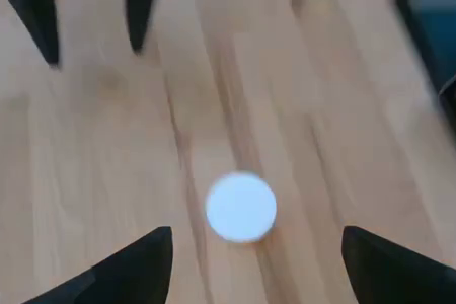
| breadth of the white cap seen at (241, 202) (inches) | 1.8 |
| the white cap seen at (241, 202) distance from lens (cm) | 21.2 |
